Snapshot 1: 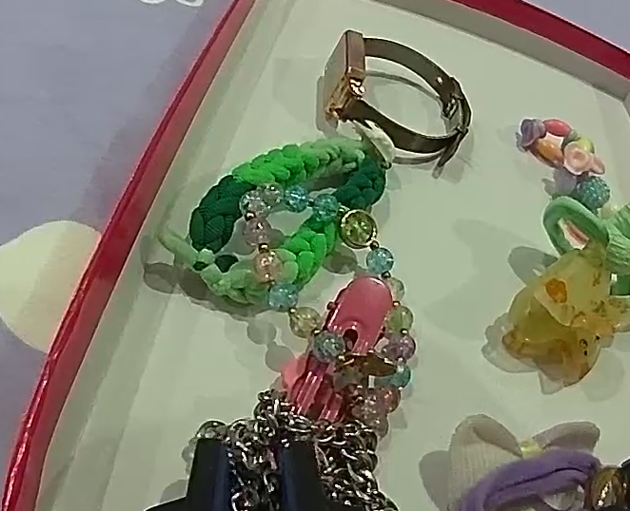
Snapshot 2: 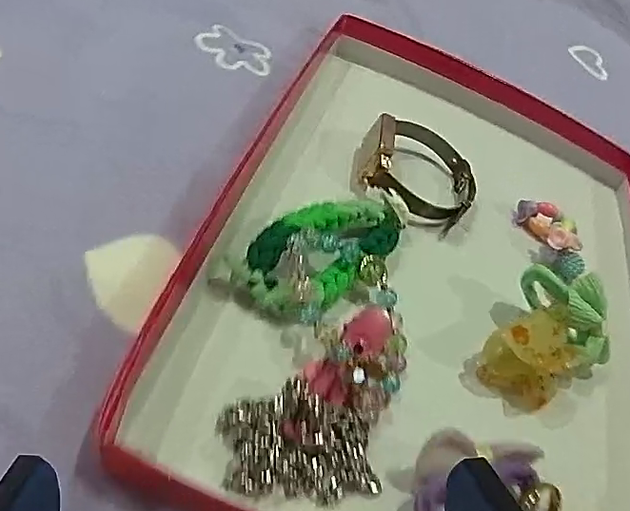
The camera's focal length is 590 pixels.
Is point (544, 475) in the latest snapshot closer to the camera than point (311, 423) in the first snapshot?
No.
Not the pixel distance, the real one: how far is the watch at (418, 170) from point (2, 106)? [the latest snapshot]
7.9 inches.
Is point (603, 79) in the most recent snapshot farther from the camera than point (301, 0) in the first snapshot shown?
Yes.
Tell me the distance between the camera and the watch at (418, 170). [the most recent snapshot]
11.7 inches.
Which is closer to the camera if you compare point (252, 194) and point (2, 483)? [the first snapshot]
Point (2, 483).
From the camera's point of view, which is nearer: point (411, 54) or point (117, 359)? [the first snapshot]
Point (117, 359).
